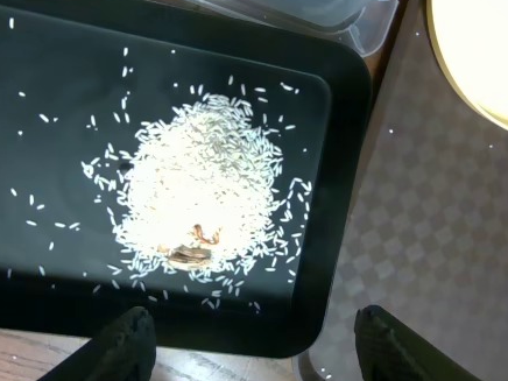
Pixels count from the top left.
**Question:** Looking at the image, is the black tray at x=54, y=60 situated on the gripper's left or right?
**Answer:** left

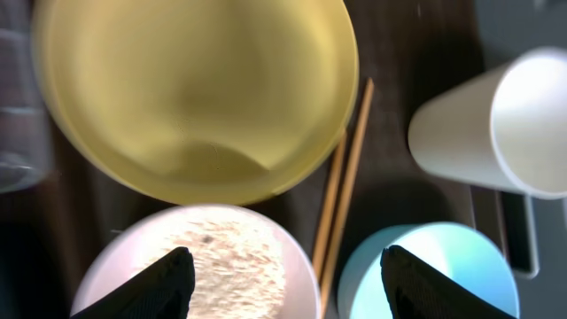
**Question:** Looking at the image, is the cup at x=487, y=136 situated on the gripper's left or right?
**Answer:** right

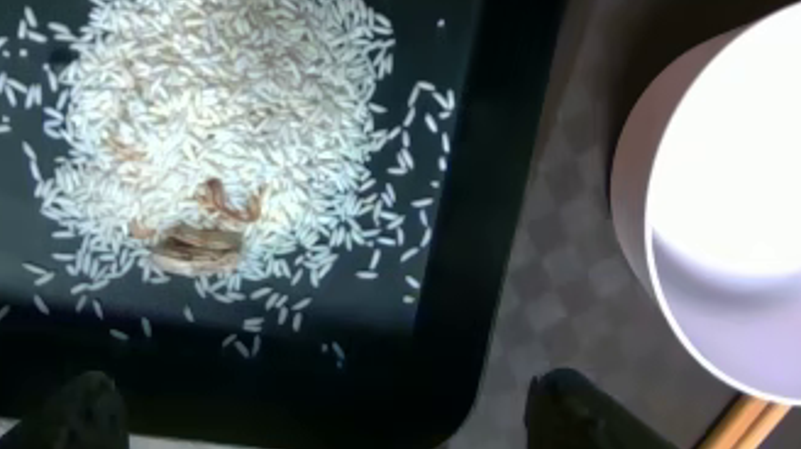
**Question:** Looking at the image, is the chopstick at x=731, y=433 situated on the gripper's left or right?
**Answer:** right

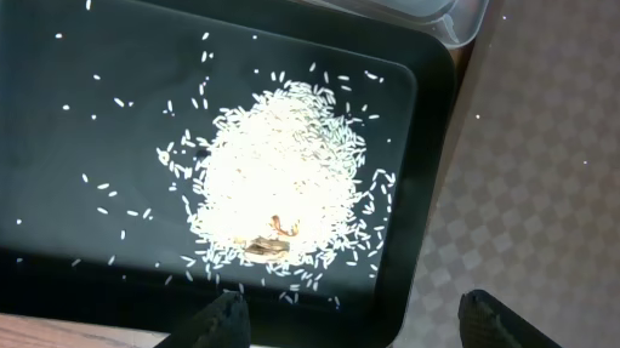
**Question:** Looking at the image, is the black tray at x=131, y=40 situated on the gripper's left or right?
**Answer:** left

